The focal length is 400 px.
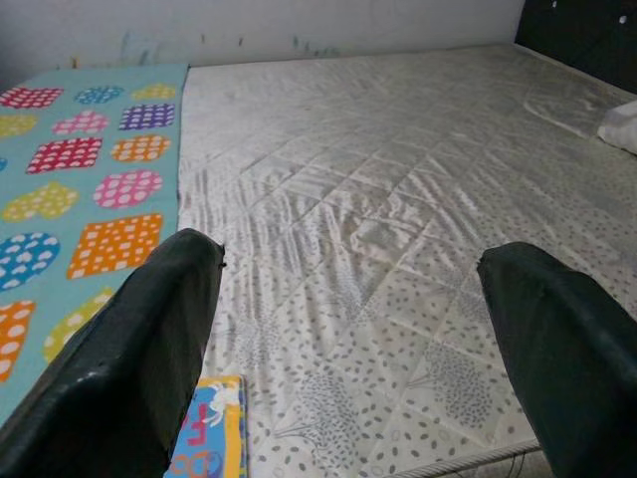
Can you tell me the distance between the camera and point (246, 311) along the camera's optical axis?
0.550 meters

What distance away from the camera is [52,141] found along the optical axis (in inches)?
36.21

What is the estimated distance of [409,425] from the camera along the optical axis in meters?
0.427

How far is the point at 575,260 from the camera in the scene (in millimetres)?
620

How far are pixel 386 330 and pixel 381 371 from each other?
6.1 cm

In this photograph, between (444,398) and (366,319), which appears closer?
(444,398)

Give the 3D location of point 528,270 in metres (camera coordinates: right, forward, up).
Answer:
(0.044, 0.084, -0.007)

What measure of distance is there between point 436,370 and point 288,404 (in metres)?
0.176

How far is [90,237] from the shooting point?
0.673m

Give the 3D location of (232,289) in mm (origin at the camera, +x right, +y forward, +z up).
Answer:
(-124, 581, -77)

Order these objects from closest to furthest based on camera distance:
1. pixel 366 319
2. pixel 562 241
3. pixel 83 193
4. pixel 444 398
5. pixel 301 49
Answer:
pixel 444 398 < pixel 366 319 < pixel 562 241 < pixel 83 193 < pixel 301 49

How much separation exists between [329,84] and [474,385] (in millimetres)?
992

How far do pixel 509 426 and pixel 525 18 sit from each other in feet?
5.016

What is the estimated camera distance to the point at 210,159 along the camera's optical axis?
86.7 centimetres

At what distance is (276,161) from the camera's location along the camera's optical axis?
0.857 m

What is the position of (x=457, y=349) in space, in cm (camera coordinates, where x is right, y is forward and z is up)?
(17.0, 49.8, -13.9)

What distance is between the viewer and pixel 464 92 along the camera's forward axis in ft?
3.836

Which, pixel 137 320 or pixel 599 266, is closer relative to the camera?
pixel 137 320

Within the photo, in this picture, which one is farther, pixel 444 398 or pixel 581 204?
pixel 581 204

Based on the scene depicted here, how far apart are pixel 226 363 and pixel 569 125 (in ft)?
3.240

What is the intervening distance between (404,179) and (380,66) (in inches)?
28.27

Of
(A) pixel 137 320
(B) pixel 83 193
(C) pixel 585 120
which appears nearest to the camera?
(A) pixel 137 320

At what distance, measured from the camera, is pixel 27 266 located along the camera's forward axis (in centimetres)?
62.3
